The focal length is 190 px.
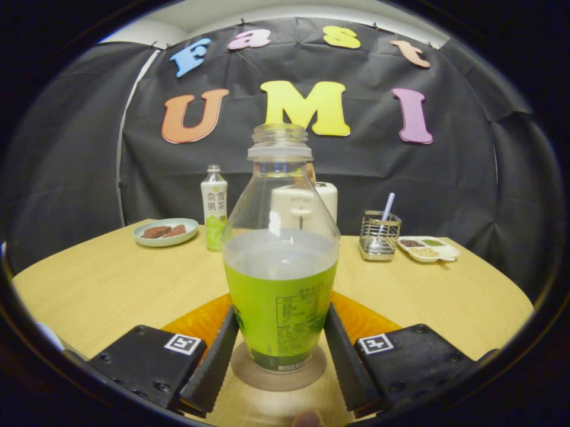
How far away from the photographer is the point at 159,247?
42.4 centimetres

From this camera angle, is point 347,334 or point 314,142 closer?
point 347,334

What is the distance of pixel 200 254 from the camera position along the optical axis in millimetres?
397

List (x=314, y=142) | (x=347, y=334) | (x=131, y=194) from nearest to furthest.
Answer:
(x=347, y=334) → (x=314, y=142) → (x=131, y=194)

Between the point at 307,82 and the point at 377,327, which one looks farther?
the point at 307,82

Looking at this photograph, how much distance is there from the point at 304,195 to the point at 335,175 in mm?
551

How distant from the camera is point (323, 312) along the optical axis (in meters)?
0.103

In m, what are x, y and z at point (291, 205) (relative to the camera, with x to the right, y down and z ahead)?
(0.003, -0.004, 0.093)

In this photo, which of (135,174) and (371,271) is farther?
(135,174)

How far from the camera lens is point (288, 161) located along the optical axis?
9.5 cm

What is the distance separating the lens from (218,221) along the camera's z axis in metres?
0.398

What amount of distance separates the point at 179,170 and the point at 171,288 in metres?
0.576

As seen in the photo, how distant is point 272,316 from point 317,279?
3.4cm

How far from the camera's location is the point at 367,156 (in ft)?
1.901

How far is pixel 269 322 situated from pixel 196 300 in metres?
0.213

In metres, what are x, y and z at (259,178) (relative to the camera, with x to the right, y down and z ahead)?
(-0.013, -0.021, 0.099)

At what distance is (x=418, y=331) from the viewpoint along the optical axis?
0.197 ft

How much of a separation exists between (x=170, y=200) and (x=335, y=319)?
31.35 inches

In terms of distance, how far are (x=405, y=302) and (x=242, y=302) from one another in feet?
0.837

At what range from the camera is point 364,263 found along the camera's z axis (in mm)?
348

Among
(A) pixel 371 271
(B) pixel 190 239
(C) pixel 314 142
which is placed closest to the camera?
(A) pixel 371 271

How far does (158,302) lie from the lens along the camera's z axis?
0.219 metres

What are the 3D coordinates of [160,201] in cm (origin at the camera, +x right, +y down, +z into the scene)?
(-54.2, -6.1, 70.2)
